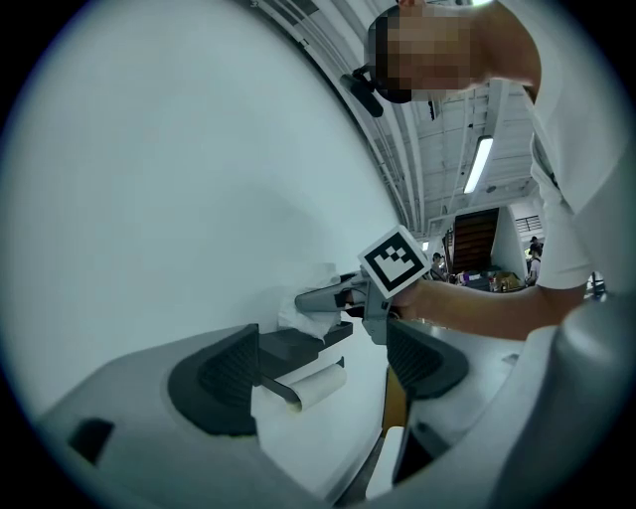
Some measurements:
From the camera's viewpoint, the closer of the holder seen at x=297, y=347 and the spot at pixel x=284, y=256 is the holder seen at x=297, y=347.
